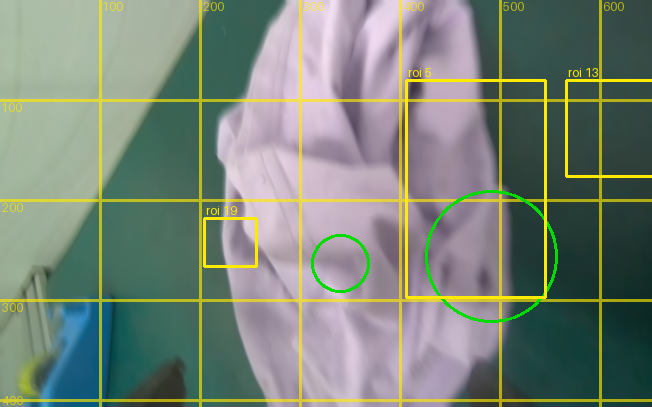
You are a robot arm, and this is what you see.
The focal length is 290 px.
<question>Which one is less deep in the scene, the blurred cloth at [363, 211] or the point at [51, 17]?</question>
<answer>The blurred cloth at [363, 211].</answer>
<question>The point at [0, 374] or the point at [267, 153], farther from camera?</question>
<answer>The point at [0, 374].</answer>
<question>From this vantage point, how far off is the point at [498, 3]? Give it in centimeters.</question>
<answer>20.1 cm.</answer>
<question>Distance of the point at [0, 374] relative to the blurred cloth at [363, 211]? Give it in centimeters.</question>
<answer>65.6 cm.</answer>
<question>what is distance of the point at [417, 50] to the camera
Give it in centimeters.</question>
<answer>17.9 cm.</answer>
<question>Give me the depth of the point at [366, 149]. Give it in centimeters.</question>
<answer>17.5 cm.</answer>
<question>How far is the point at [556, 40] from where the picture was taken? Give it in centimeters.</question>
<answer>18.1 cm.</answer>
